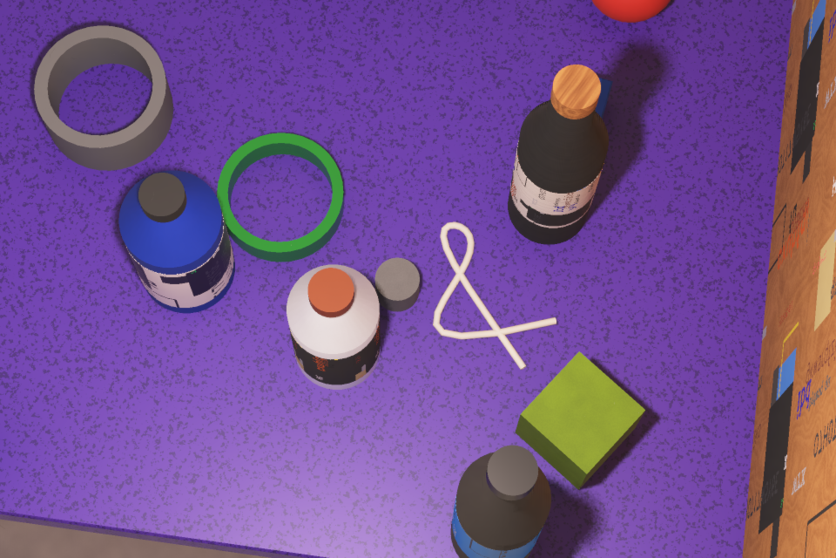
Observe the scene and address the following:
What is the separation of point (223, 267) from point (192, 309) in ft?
0.182

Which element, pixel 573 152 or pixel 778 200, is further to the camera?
pixel 778 200

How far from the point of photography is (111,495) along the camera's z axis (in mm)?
1337

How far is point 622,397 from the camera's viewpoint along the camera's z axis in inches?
51.16

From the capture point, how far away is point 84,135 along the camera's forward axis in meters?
1.363

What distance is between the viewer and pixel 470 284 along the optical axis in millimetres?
1380

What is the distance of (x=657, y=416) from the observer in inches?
53.47

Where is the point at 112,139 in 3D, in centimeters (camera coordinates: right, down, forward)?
(-21.9, -10.0, 136.2)

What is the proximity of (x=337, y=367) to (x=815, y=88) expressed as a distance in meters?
0.377

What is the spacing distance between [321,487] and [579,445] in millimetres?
188

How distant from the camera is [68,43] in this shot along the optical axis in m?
1.383

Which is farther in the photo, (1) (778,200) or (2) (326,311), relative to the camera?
(1) (778,200)

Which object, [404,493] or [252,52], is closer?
[404,493]

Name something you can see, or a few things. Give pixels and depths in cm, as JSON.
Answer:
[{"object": "bottle", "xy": [178, 241], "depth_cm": 125.3}]

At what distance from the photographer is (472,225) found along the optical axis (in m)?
1.397

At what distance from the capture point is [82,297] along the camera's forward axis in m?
1.378

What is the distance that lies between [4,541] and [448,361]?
92.0 centimetres

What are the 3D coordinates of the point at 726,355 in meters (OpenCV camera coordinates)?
(0.223, 0.055, 1.371)
